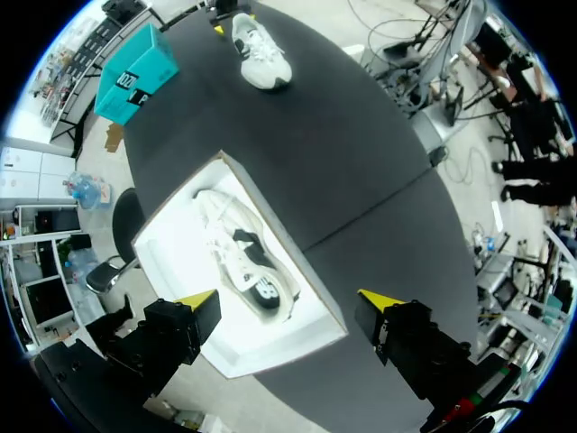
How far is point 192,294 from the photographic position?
0.391 m

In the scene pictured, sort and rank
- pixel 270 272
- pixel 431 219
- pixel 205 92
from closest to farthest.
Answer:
pixel 270 272, pixel 431 219, pixel 205 92

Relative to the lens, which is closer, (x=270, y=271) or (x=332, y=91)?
(x=270, y=271)

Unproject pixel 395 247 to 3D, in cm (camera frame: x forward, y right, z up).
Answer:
(36.1, 22.7, -5.6)

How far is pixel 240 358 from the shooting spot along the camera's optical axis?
370 millimetres

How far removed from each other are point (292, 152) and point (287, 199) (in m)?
0.098

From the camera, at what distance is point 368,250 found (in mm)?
366

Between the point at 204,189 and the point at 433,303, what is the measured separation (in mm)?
613

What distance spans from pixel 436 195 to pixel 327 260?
30.5cm

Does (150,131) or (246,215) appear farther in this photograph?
(150,131)

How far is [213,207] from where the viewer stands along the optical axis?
0.326 metres

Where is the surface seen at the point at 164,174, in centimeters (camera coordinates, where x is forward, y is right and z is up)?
(40.4, -32.1, 12.0)

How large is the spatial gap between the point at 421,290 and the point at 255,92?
2.040 feet

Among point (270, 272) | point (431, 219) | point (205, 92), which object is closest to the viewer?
point (270, 272)

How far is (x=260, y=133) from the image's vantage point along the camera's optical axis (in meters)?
0.379

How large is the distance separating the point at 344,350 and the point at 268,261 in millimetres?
305

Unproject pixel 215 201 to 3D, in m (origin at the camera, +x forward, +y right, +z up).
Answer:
(0.332, -0.135, 0.036)

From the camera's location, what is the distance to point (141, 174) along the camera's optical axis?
1.355 feet

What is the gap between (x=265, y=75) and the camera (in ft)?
1.023

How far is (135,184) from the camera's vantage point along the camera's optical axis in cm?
41.6

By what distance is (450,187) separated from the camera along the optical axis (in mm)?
1035

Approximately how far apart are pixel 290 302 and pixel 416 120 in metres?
1.188

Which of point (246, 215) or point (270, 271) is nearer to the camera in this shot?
point (270, 271)
